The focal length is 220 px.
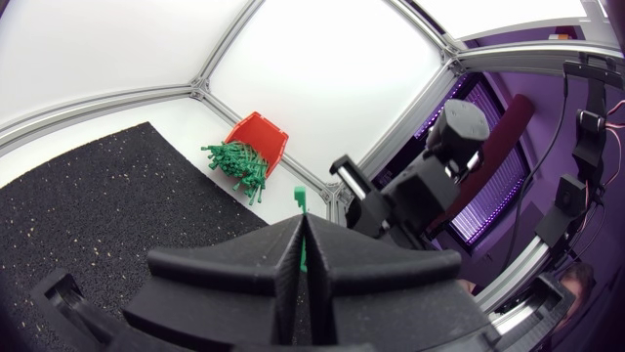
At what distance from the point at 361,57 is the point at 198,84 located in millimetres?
621

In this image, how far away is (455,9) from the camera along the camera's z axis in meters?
0.429

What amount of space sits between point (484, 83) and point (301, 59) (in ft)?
8.750

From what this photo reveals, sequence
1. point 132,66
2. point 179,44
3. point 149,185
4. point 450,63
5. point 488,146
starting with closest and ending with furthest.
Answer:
point 149,185
point 132,66
point 179,44
point 450,63
point 488,146

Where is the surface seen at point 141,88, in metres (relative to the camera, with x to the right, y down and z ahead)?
(-0.468, -0.204, 0.489)

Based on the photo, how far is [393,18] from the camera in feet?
2.134

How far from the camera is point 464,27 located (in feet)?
1.543

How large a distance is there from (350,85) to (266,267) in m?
0.792

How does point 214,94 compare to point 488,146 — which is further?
point 488,146

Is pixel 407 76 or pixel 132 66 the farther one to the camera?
pixel 407 76

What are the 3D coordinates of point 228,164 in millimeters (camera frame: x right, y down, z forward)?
(-161, 11, 454)

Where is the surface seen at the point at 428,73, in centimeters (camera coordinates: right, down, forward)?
(47.6, -32.6, 70.3)

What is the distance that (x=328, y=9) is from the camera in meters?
0.667

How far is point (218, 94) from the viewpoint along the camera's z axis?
0.811 meters

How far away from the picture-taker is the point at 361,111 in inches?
30.82

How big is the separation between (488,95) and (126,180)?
3.330 m

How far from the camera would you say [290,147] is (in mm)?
853

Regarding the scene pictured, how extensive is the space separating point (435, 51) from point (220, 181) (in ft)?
2.836

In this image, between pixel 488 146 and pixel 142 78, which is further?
pixel 488 146

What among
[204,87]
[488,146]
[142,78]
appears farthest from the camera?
[488,146]

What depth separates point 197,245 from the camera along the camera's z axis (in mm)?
328

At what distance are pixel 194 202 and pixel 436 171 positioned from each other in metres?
0.412

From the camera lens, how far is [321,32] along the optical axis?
70.1 centimetres
